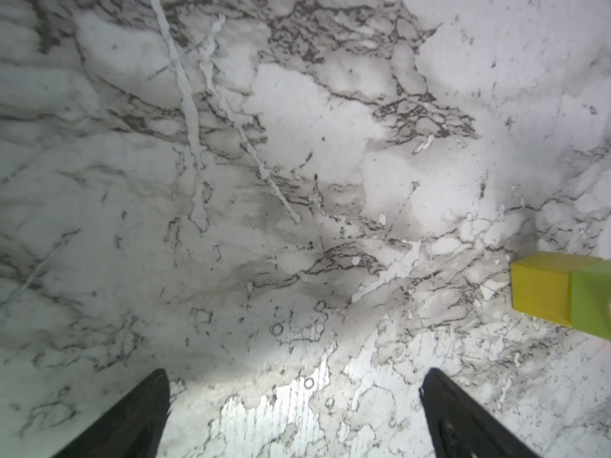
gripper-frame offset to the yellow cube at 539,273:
141 mm right, 5 mm up, 60 mm forward
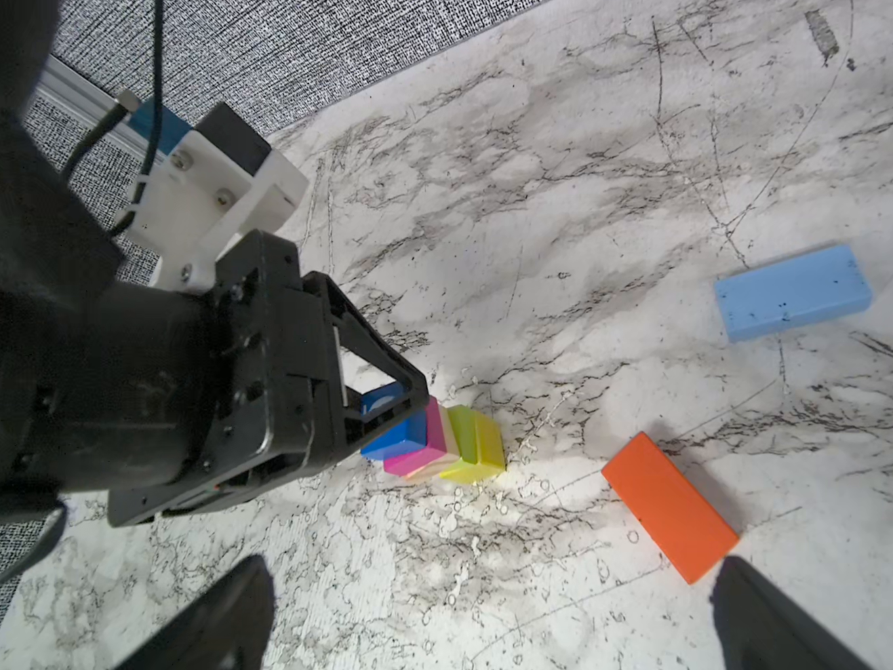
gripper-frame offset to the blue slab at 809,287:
152 mm right, 5 mm up, 137 mm forward
